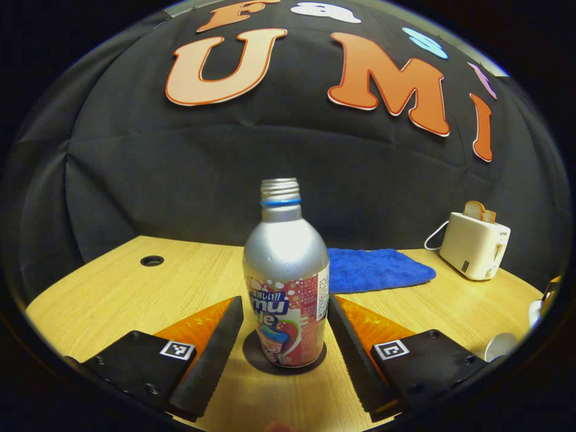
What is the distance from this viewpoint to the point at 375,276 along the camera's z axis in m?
0.302

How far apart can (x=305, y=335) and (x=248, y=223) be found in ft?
1.108

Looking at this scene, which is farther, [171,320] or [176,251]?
[176,251]

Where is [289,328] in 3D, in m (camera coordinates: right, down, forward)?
(0.002, 0.086, 0.110)

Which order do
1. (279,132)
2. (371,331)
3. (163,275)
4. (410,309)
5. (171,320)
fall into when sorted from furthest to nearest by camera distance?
(279,132)
(163,275)
(410,309)
(171,320)
(371,331)

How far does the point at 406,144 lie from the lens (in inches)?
15.14

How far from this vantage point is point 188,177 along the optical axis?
38.0 centimetres

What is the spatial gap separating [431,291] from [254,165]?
1.516ft

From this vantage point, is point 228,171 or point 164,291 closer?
point 164,291

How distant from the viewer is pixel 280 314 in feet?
0.352

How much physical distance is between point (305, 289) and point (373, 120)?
432mm

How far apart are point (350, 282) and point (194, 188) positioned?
1.250ft

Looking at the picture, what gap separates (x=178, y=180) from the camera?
14.97 inches

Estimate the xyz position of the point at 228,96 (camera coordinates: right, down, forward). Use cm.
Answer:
(-12.4, -29.1, 32.3)

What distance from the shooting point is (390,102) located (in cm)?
33.6

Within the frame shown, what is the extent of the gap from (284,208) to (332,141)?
0.325 metres

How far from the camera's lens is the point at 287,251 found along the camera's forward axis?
0.349ft

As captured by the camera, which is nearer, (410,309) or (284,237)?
(284,237)

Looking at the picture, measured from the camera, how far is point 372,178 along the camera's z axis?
0.410 m

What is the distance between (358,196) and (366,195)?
2.1 centimetres

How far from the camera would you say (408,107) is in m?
0.337

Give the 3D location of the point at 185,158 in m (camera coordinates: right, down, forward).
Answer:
(-0.225, -0.145, 0.365)

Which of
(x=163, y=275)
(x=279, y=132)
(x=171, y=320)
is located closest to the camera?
(x=171, y=320)
